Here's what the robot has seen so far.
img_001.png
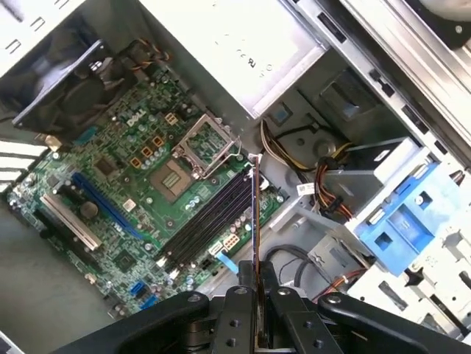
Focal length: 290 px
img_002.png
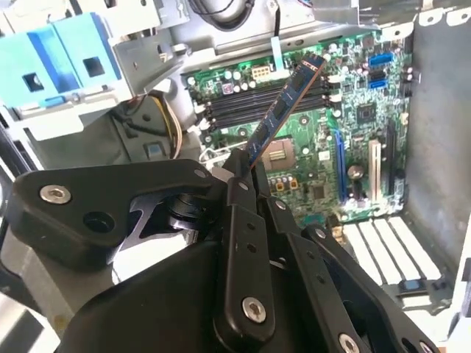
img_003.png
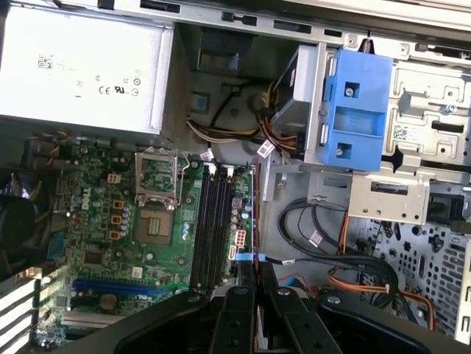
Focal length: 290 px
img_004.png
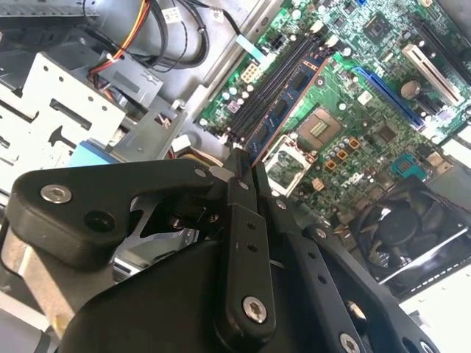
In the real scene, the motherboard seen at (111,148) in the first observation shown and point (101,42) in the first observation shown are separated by 6in, point to point.
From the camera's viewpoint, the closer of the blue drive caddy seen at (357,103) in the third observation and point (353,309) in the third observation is point (353,309) in the third observation.
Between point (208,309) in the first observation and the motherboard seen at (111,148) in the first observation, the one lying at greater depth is the motherboard seen at (111,148) in the first observation.
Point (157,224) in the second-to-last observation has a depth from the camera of 14in.
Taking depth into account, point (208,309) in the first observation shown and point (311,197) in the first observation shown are 11in apart.
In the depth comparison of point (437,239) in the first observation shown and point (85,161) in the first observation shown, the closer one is point (437,239) in the first observation shown.
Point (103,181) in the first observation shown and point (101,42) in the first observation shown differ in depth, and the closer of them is point (101,42) in the first observation shown.
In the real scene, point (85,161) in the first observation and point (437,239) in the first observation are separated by 14in, point to point.
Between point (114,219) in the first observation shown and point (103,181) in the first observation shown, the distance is 2in.
